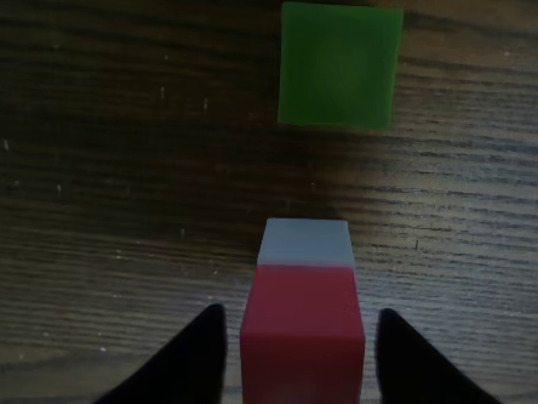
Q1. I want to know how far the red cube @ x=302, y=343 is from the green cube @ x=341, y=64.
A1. The distance is about 2.4 inches.

